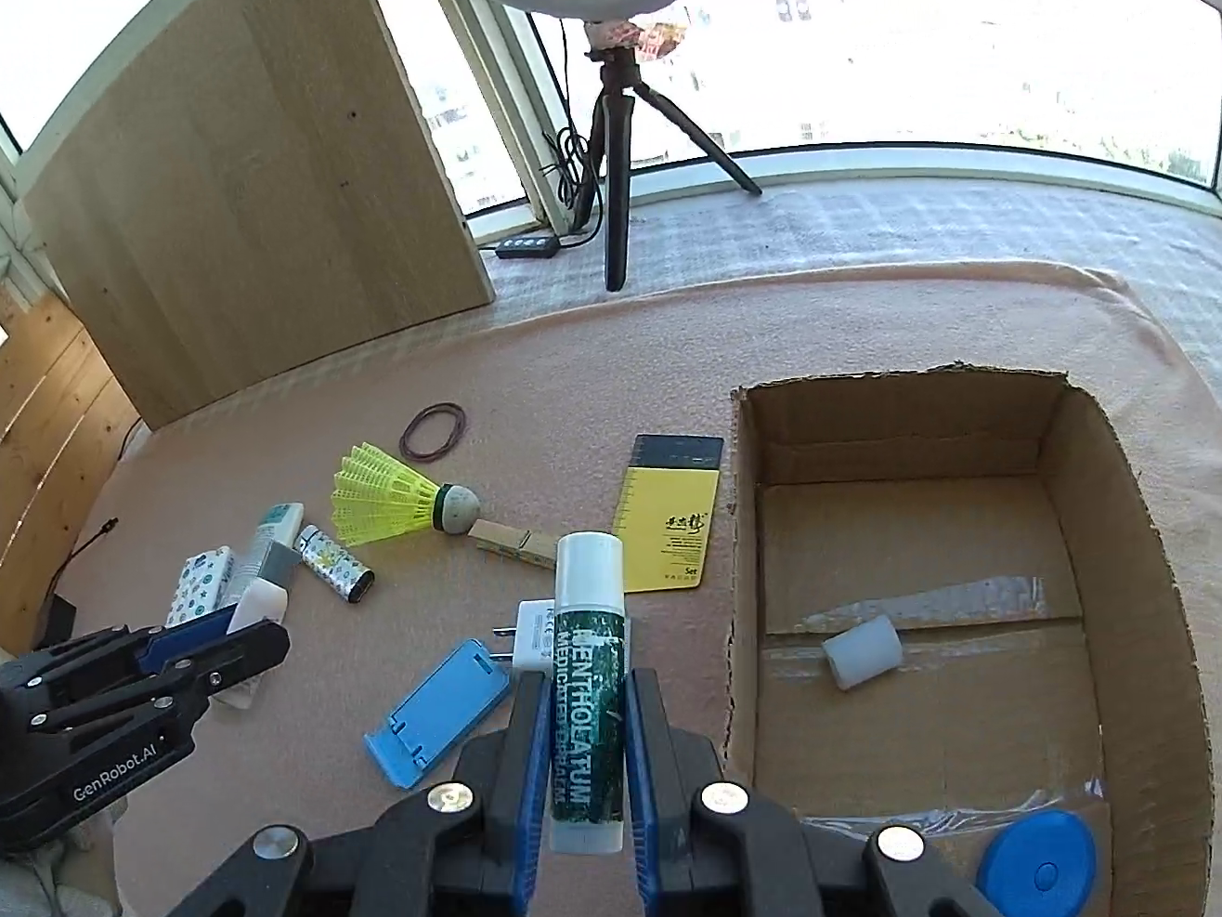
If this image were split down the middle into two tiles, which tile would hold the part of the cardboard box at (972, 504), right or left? Right
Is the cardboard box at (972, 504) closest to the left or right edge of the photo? Right
